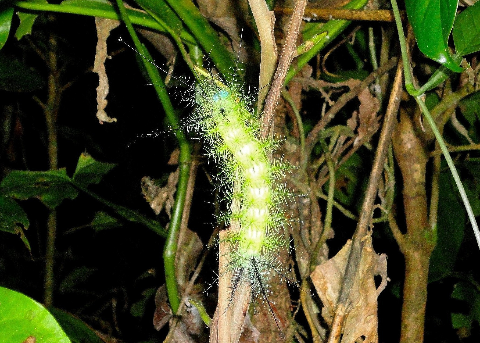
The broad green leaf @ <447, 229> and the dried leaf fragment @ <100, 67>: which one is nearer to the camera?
The dried leaf fragment.
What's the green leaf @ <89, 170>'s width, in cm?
About 2.2 cm.
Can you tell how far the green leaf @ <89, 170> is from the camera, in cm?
About 26.7 cm.
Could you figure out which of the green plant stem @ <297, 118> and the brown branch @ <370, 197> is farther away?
The green plant stem.
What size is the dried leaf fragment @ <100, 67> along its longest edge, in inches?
About 1.8 in.
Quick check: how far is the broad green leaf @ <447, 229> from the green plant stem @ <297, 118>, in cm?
About 11.1 cm.
